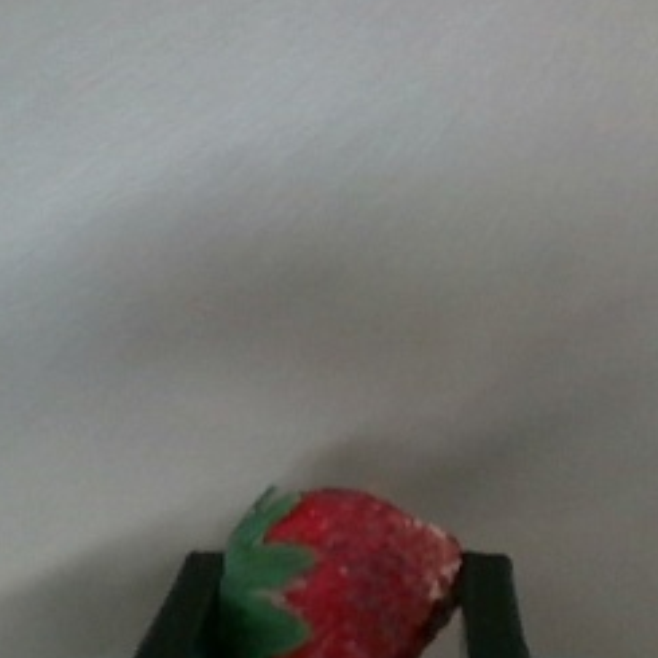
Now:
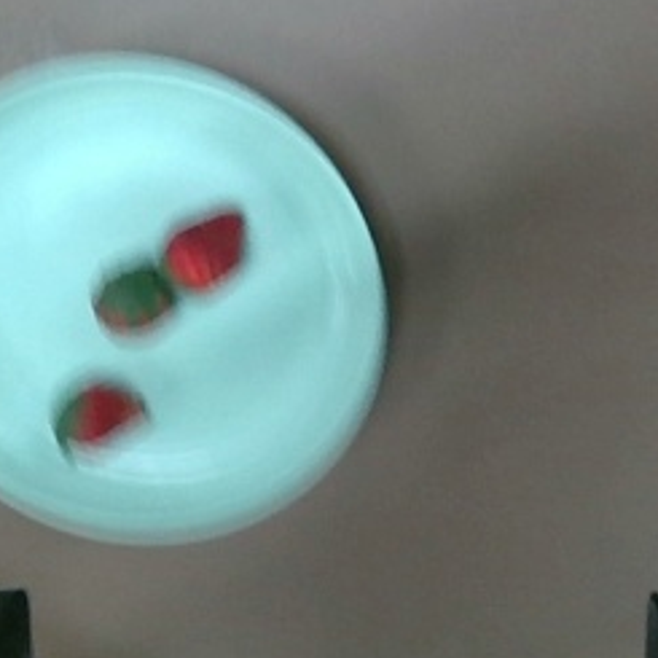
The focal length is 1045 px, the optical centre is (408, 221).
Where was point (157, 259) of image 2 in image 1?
out of view
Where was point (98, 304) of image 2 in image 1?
out of view
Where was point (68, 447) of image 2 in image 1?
out of view
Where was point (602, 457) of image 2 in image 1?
out of view
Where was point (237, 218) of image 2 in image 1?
out of view
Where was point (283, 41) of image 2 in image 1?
out of view
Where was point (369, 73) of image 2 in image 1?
out of view
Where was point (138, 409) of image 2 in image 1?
out of view
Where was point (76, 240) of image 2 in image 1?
out of view
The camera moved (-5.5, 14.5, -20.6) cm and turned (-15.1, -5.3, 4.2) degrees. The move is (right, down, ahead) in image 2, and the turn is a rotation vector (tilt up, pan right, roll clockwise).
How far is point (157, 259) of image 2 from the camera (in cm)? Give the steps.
Match in image 1: out of view, so can't triangulate
Estimated depth ~ 42.5 cm
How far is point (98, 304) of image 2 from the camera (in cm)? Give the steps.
Match in image 1: out of view, so can't triangulate
Estimated depth ~ 41.8 cm
